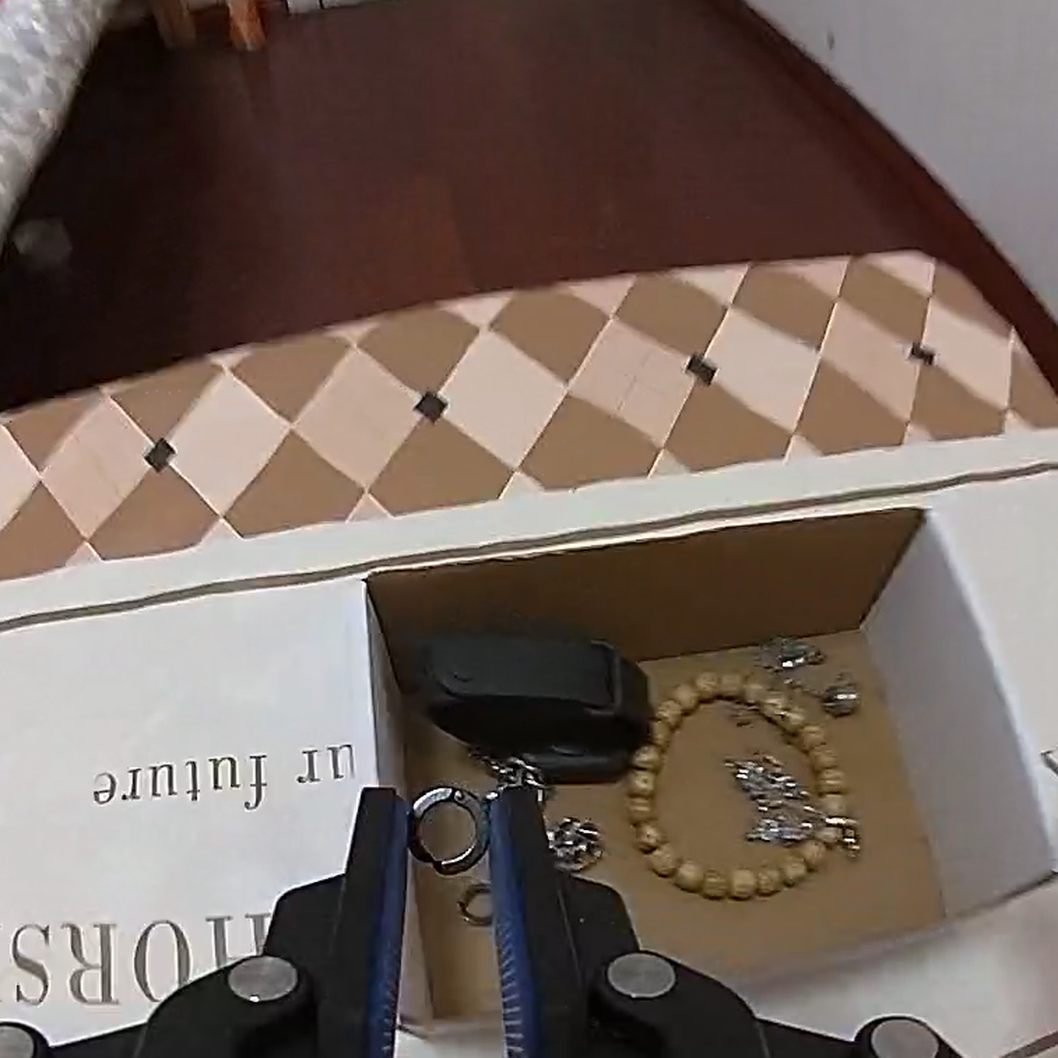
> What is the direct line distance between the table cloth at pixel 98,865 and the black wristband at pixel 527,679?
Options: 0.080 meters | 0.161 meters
0.161 meters
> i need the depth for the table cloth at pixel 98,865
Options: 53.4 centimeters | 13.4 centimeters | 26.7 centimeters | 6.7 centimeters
26.7 centimeters
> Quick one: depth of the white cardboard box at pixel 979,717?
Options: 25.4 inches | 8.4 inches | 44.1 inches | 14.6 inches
8.4 inches
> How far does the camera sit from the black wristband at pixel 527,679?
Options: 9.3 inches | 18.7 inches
9.3 inches
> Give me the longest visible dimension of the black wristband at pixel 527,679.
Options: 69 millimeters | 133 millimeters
69 millimeters
